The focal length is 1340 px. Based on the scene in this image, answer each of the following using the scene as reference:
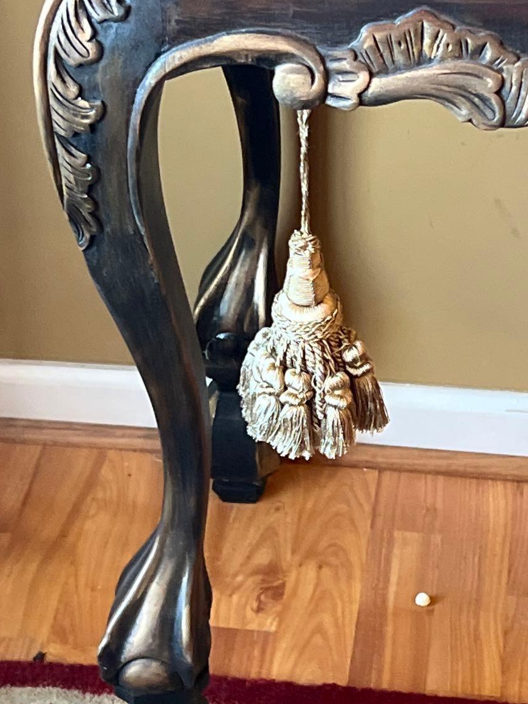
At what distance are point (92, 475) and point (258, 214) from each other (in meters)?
0.34

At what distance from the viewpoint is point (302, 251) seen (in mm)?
1014

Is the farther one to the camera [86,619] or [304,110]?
[86,619]

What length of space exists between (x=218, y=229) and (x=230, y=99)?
0.48 feet

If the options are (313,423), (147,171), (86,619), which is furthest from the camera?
(86,619)

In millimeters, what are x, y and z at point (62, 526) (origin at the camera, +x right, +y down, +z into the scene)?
(-195, 168, 1316)

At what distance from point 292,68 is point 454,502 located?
27.4 inches

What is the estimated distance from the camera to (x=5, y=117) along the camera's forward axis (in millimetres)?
1230

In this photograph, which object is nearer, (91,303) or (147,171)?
(147,171)

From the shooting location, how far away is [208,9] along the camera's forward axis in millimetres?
719

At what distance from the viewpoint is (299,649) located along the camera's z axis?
120 cm

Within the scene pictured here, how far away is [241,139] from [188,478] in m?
0.36

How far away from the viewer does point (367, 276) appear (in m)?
1.27

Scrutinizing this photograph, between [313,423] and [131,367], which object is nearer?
[313,423]

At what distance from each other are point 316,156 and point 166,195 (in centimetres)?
15

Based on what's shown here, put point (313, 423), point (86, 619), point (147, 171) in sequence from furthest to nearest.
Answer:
1. point (86, 619)
2. point (313, 423)
3. point (147, 171)

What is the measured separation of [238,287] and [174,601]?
0.35m

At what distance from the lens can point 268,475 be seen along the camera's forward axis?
4.37 ft

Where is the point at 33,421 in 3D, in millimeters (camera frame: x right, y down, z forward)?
(-241, 72, 1419)

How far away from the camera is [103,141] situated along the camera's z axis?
30.4 inches

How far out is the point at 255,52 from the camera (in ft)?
2.38

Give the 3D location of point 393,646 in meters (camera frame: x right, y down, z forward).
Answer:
(0.11, 0.26, 1.20)

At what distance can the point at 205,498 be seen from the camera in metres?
0.94
